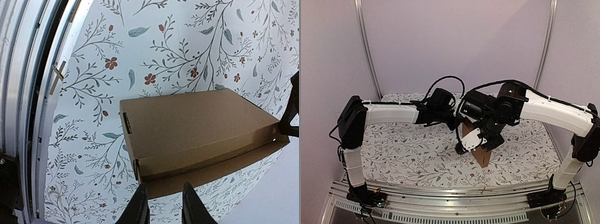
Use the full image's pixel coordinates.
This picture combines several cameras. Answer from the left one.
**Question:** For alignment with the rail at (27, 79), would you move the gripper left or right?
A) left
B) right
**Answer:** A

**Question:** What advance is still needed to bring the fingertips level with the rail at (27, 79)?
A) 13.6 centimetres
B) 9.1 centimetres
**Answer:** A

